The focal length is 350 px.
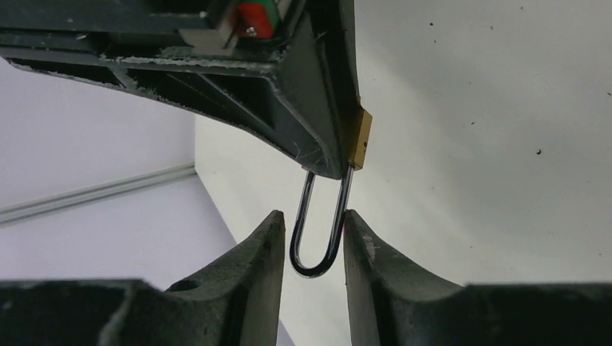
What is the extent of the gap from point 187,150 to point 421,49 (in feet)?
2.435

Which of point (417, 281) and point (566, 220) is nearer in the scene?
point (417, 281)

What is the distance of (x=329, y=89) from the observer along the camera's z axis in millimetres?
107

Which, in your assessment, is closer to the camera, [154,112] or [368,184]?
[368,184]

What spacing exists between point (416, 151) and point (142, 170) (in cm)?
75.4

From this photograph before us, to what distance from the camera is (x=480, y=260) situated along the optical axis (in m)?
0.278

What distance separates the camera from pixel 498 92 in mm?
233

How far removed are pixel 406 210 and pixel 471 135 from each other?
4.12 inches

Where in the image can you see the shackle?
(310, 274)

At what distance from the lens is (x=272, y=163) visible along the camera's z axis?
54.2 centimetres

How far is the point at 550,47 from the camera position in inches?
7.89

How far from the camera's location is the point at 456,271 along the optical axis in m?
0.302

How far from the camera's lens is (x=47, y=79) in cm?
61.4

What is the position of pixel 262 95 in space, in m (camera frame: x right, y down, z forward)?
(-0.014, -0.025, 0.110)

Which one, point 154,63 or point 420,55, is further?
point 420,55

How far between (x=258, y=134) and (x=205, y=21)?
2.91 inches

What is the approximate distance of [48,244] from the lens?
2.403ft

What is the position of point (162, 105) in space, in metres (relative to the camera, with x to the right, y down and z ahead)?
(-0.317, -0.149, 0.770)
